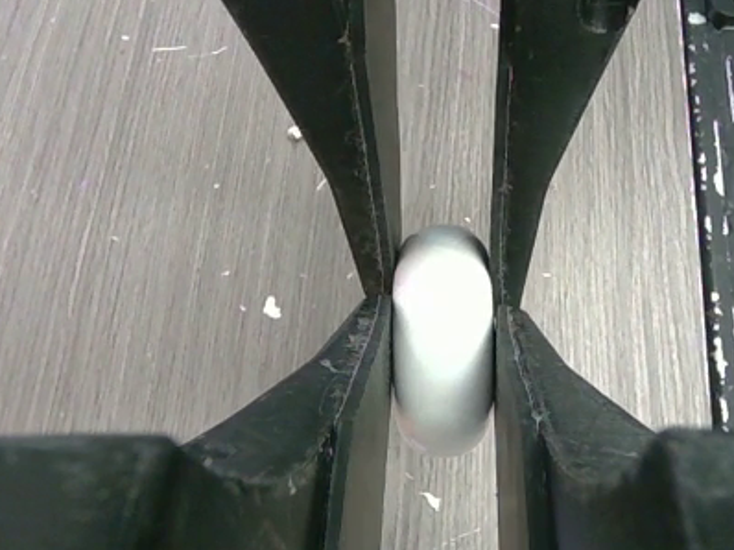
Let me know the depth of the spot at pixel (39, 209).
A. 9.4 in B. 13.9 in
B.
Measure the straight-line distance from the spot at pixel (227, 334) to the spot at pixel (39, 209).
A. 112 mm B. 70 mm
A.
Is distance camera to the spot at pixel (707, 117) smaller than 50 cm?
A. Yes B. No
A.
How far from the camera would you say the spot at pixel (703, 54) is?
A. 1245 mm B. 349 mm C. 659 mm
B.
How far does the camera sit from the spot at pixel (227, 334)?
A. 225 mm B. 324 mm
B.
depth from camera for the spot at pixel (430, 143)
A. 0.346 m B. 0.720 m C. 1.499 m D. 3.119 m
A.
